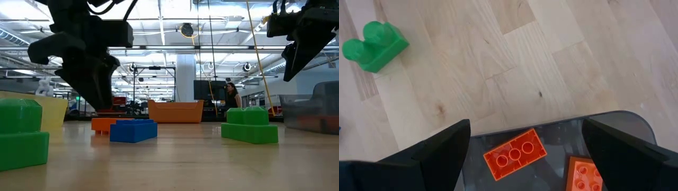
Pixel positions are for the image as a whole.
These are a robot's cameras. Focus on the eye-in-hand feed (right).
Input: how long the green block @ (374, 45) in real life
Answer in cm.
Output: 6.3 cm.
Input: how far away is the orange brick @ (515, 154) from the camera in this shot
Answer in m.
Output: Approximately 0.187 m.
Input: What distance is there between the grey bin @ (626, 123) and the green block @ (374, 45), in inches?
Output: I get 12.5 in.
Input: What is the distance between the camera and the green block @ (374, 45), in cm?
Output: It's 20.5 cm away.
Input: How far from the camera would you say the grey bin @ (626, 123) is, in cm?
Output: Somewhere near 20.3 cm.
